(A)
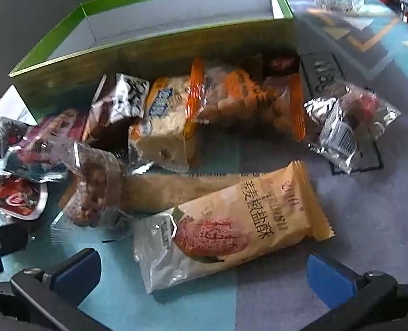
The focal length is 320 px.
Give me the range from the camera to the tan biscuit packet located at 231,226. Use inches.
About 6.7 in.
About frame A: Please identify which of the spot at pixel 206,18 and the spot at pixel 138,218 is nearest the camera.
The spot at pixel 138,218.
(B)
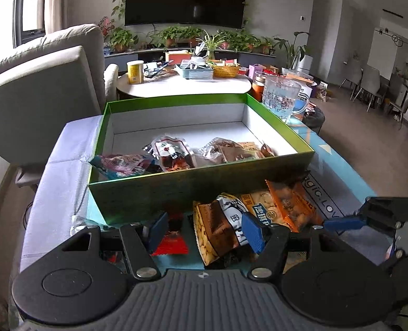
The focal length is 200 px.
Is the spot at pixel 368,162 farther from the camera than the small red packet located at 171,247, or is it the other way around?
The spot at pixel 368,162.
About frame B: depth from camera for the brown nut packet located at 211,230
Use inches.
About 6.8 in.
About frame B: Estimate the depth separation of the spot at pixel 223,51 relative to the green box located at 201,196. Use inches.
About 81.9 in.
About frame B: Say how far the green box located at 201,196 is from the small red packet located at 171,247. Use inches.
About 2.6 in.
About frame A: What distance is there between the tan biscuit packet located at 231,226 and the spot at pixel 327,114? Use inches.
About 4.0 in.
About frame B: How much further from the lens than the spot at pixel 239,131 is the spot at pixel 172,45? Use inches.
About 67.0 in.
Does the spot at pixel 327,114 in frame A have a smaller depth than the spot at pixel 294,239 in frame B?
No.
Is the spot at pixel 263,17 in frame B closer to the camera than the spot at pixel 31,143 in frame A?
No.
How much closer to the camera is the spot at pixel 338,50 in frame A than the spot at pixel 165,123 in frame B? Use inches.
2.6 in.
